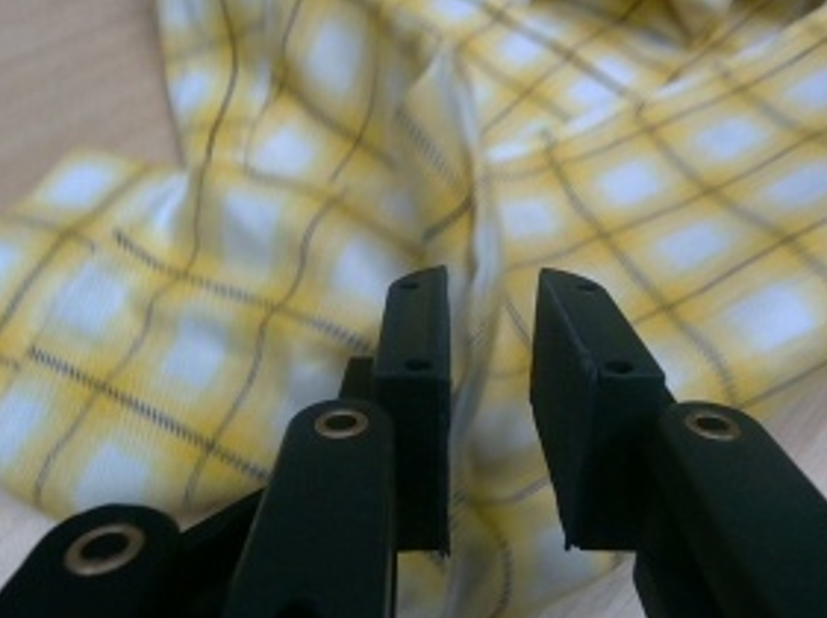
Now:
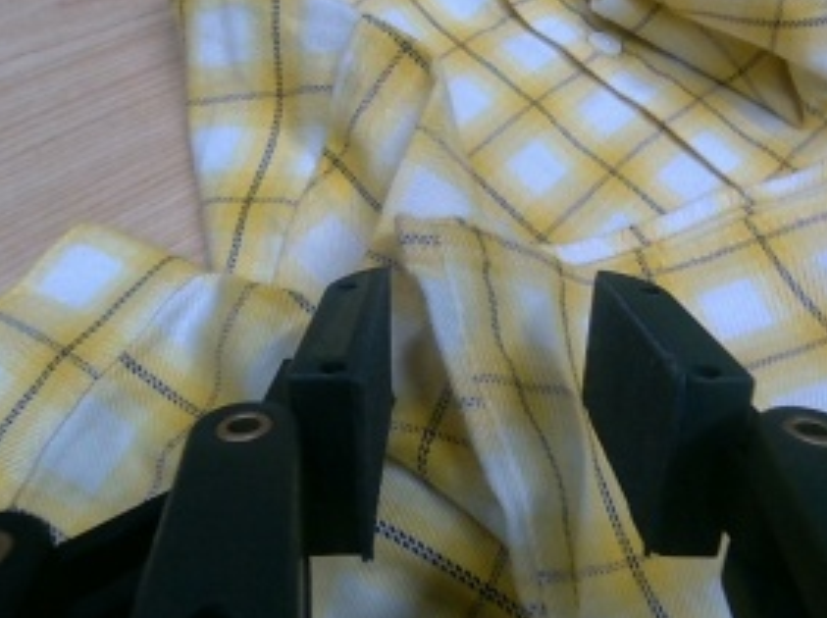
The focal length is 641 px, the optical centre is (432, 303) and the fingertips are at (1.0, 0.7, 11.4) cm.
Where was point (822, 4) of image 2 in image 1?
out of view
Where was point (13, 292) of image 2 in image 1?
[23, 199]
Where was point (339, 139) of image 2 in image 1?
[279, 64]
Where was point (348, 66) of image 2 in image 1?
[272, 2]
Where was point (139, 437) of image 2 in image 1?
[130, 294]
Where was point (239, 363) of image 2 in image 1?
[214, 230]
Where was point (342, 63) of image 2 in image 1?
[267, 0]
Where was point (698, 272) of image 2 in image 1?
[599, 159]
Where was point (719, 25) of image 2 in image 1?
out of view
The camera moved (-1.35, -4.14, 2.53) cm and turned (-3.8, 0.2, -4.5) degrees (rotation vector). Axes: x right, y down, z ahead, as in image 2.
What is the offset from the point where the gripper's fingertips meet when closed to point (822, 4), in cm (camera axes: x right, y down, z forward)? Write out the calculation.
In image 1: out of view, so can't triangulate
Depth ≈ 15.8 cm
Right of the camera ≈ 9.7 cm
Down from the camera ≈ -7.5 cm
From the fingertips = (right, down, depth) − fingertips = (9.7, -7.5, 15.8) − (1.0, 0.7, 11.4) = (8.7, -8.2, 4.4) cm
Between the fingers? no
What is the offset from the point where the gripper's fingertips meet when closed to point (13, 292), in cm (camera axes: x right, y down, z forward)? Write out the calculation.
In image 1: (23, 199)
Lens distortion: small
With the camera's turn undone = (23, 199) rotated by (3.8, -0.2, 4.5) degrees = (25, 122)
Parallax in y = 122 − 292 = -170 px
Pixels from centre = 122 − 303 = -181 px
Depth = (focal length × move down − pixels from centre × move ahead) ÷ parallax = (641 × (-4.14) − (-181) × 2.53) ÷ (-170) = (-2653.74 − (-457.93)) ÷ (-170) = -2195.81 ÷ (-170) = 12.9 cm
Right of the camera = (x − centre x) × depth ÷ focal length = (13 − 432) × 12.9 ÷ 641 = -8.4 cm
Down from the camera = (y − centre y) × depth ÷ focal length = (292 − 303) × 12.9 ÷ 641 = -0.2 cm
From the fingertips = (right, down, depth) − fingertips = (-8.4, -0.2, 12.9) − (1.0, 0.7, 11.4) = (-9.4, -0.9, 1.5) cm
Between the fingers? no
